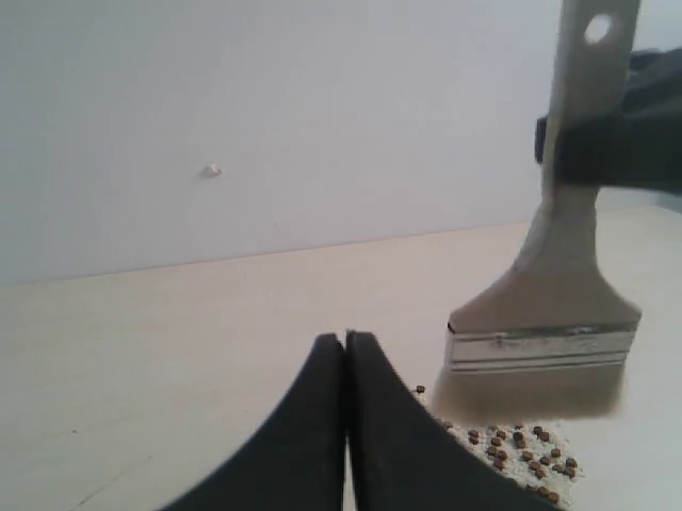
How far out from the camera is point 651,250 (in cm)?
81.7

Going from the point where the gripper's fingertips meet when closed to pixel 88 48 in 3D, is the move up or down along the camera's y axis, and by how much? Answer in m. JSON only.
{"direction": "up", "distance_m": 0.227}

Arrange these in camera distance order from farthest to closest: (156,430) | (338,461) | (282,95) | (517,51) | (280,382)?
(517,51)
(282,95)
(280,382)
(156,430)
(338,461)

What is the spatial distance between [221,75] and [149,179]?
154 mm

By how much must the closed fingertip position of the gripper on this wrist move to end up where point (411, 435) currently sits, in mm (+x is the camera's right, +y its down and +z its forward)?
(9, -3, -44)

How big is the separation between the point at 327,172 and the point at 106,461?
45.3cm

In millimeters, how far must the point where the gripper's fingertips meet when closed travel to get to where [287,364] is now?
398

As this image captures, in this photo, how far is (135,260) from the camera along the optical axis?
0.676 m

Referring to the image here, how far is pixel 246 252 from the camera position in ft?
2.403

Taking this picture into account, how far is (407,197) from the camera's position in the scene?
0.798 metres

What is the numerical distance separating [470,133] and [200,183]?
40.3 cm

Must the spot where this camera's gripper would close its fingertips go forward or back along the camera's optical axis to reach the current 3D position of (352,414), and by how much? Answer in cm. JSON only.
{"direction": "back", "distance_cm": 2.3}

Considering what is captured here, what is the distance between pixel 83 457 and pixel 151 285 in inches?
10.82

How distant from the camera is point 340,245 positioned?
0.783 metres

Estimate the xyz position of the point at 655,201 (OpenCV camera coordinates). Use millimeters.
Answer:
(617, -59, 1032)

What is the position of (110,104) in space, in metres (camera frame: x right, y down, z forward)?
(-0.257, -0.143, 0.594)

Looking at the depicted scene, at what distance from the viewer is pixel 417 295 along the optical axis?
2.121ft

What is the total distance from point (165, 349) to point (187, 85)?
30.3 cm

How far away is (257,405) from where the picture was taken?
44.7 cm

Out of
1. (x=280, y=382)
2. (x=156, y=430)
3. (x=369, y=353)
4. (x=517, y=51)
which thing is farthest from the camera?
(x=517, y=51)

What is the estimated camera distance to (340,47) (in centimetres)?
66.4

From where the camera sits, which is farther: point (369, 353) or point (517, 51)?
point (517, 51)

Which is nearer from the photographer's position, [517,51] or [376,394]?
[376,394]

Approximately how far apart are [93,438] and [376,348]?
1.253ft

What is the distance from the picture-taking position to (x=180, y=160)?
2.127 feet

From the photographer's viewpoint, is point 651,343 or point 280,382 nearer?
point 280,382

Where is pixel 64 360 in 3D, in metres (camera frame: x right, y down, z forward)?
(-0.256, 0.120, 0.495)
